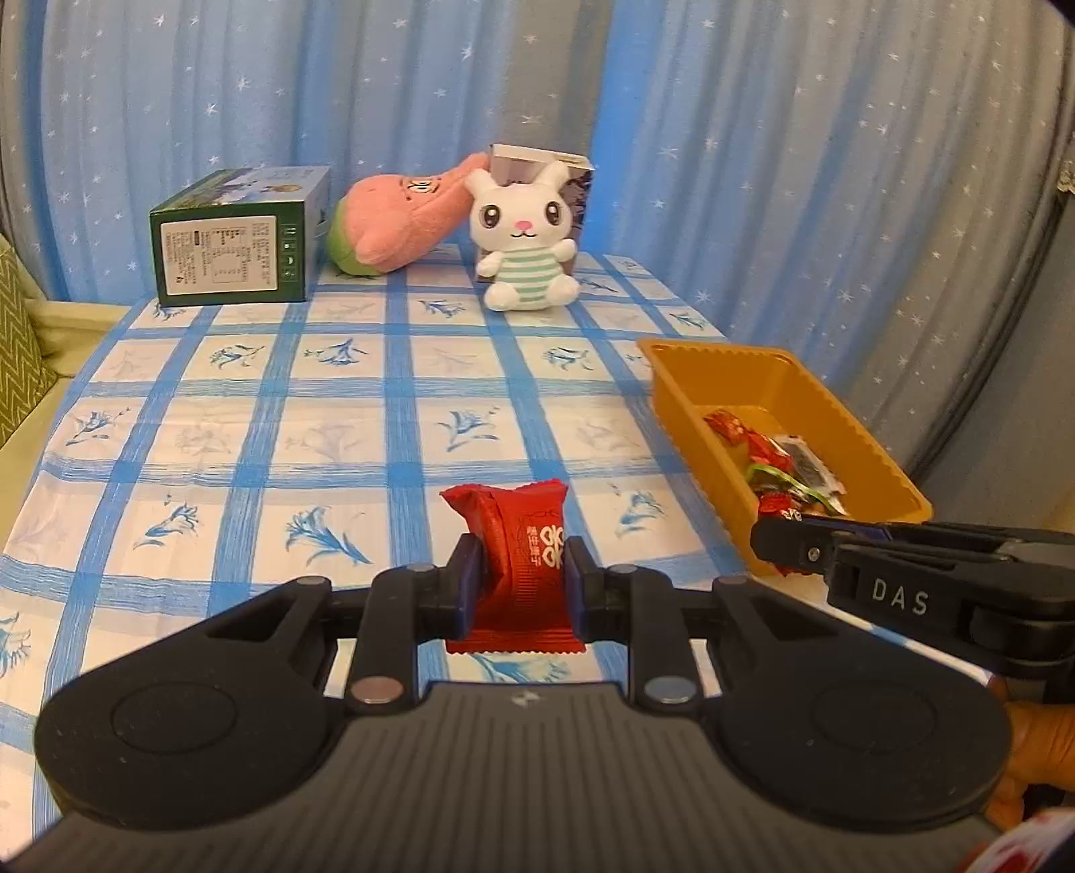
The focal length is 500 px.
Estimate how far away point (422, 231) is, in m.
0.625
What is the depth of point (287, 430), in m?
0.392
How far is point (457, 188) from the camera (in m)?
0.606
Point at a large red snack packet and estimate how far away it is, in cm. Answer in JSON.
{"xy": [525, 558], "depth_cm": 14.3}
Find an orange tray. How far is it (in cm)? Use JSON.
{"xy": [840, 417], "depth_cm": 45.2}
